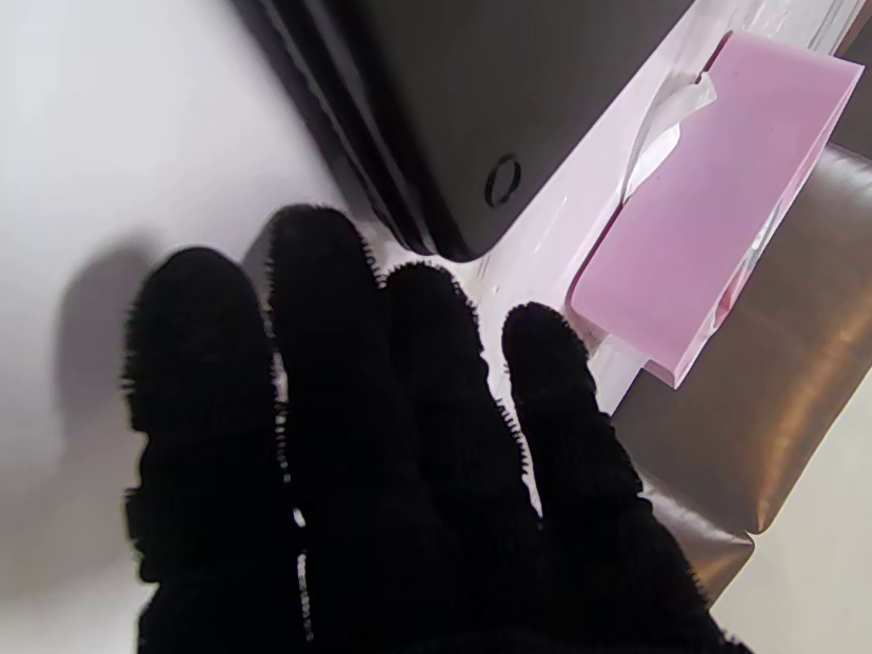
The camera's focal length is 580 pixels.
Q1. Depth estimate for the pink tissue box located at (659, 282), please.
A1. 25.8 centimeters.

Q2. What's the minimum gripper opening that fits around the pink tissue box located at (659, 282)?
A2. 5.7 centimeters.

